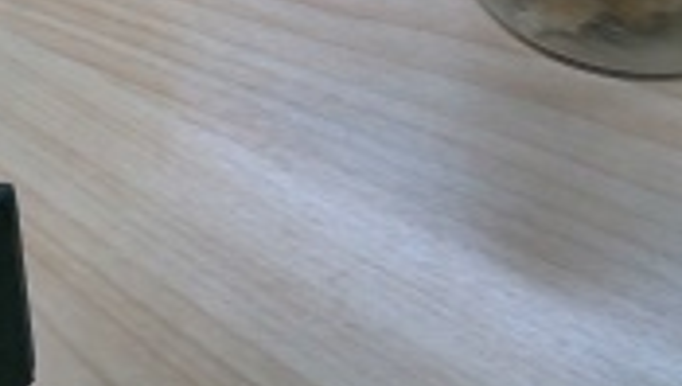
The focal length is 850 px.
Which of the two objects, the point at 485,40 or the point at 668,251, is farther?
the point at 485,40

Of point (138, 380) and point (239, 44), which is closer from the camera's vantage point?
point (138, 380)

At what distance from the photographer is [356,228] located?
0.431ft

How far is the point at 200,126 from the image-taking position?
14.4 cm

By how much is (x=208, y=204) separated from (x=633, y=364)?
0.068 metres

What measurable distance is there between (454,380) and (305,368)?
2.1 centimetres

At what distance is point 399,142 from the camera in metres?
0.139

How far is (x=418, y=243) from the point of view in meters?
0.129

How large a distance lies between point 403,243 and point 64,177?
58mm

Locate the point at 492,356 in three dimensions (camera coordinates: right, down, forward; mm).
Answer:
(21, 23, 119)

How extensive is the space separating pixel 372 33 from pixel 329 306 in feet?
0.173

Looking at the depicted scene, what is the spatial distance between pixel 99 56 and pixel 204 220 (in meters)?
0.042

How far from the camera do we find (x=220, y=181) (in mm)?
138

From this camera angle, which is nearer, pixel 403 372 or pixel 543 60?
pixel 403 372

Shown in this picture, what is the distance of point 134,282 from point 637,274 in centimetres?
7.5

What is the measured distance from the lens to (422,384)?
11.8 cm

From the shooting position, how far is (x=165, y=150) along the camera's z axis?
142 mm

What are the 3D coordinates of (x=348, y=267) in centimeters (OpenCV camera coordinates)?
(0.1, 1.1, 12.8)

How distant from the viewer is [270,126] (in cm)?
14.3

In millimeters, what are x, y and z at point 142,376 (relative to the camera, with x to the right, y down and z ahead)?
(-29, 26, 123)

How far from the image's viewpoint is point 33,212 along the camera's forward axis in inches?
5.46
